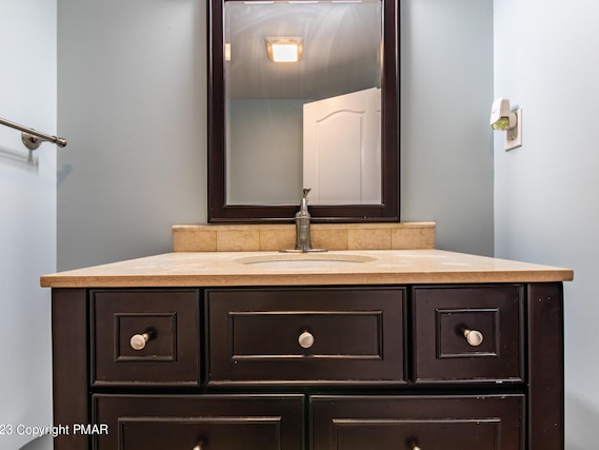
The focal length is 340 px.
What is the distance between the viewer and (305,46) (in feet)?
3.80

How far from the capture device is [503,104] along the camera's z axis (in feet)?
3.35

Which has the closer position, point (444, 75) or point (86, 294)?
point (86, 294)

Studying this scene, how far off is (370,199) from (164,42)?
2.89 feet

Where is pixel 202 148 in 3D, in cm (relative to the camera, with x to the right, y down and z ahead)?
(-33, -26, 119)

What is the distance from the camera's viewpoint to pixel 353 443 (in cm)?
62

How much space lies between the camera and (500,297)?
0.61 metres

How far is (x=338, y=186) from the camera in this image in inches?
45.7

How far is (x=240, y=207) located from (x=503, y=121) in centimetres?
87

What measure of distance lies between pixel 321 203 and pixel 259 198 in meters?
0.21

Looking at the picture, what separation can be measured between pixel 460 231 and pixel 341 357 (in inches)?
29.5

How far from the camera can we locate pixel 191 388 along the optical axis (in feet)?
2.10

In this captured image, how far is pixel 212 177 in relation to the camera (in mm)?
1171

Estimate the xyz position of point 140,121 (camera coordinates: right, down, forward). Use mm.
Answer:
(-543, -353, 1198)

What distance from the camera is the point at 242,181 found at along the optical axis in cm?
117

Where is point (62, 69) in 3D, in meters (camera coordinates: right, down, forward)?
(-0.81, -0.53, 1.21)

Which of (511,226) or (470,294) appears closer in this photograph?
(470,294)

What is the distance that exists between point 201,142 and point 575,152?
1.06 m

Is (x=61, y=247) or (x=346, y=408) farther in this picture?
(x=61, y=247)

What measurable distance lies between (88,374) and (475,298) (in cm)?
72

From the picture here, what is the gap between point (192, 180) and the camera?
3.91ft
